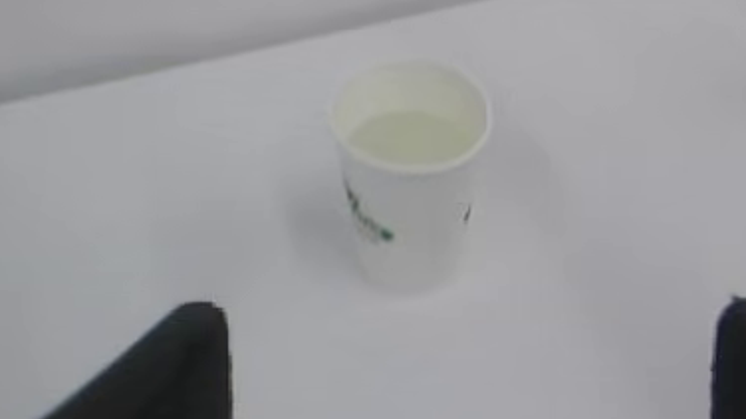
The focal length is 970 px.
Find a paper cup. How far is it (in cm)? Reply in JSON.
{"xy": [409, 171], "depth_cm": 45.0}
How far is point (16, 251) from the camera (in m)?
0.553
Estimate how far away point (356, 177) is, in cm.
46.8
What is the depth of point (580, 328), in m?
0.522
